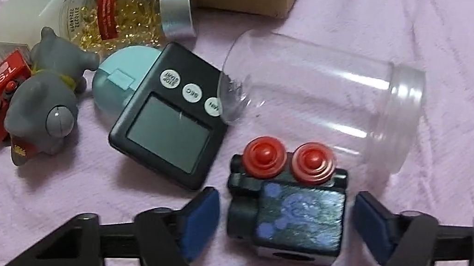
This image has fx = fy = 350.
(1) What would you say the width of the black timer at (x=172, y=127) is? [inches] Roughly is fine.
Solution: about 2 inches
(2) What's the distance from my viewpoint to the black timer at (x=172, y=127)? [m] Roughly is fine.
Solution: about 0.17 meters
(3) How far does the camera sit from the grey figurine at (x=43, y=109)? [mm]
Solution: about 145 millimeters
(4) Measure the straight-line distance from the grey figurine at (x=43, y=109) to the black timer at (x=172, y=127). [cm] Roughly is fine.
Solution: about 7 centimeters
